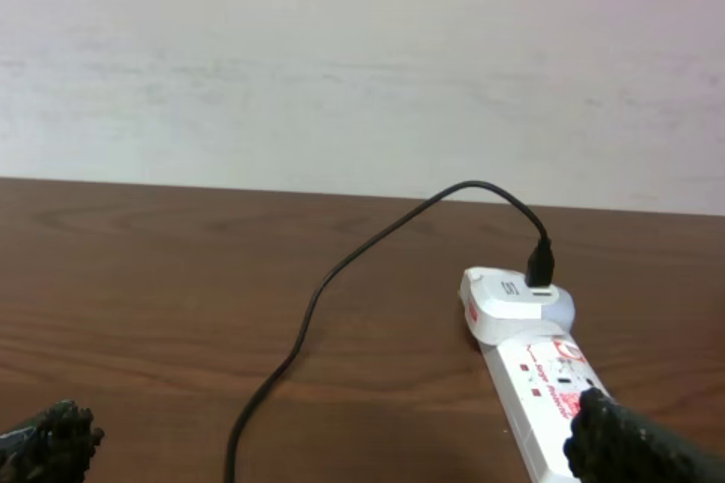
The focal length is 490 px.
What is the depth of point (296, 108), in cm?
57.1
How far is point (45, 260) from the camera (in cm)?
45.8
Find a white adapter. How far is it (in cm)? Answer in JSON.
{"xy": [520, 316], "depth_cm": 33.2}
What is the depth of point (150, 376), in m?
0.33
